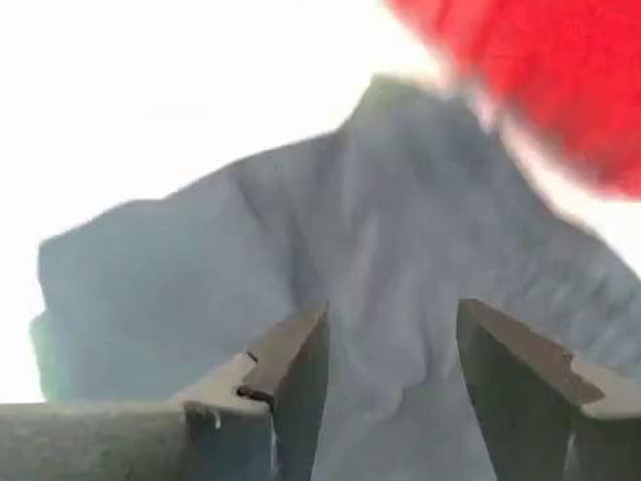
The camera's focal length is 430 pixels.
which nearer the spot at pixel 513,131 vs the spot at pixel 628,436: the spot at pixel 628,436
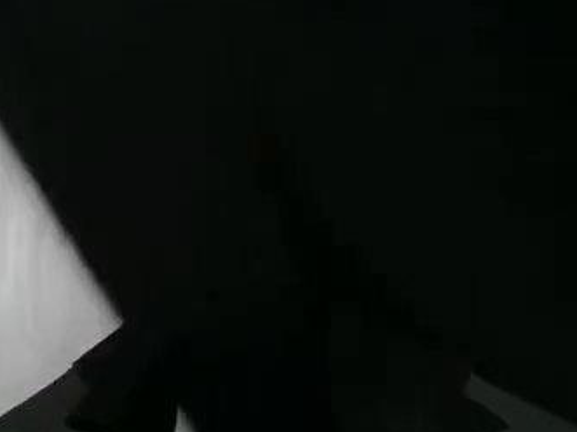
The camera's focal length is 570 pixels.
which nearer the spot at pixel 201,392 vs the spot at pixel 574,46: the spot at pixel 201,392
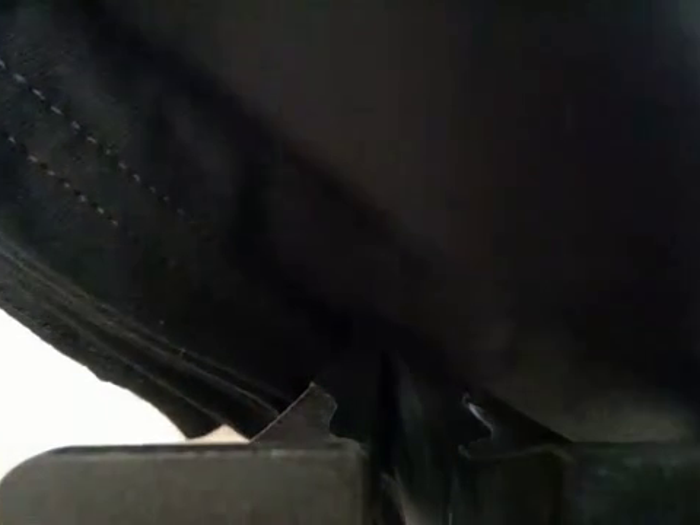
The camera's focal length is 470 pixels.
which nearer the spot at pixel 143,43 vs the spot at pixel 378,264: the spot at pixel 143,43
